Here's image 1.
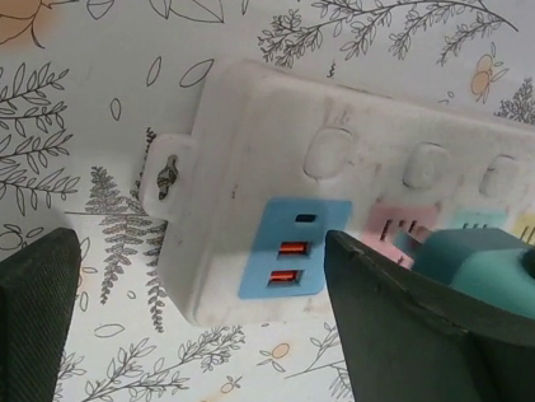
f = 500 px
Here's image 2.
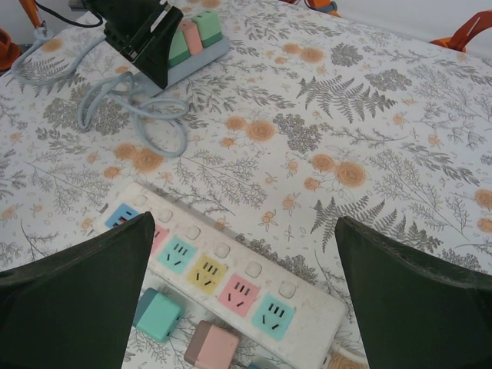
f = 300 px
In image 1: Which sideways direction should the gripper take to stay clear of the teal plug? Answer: left
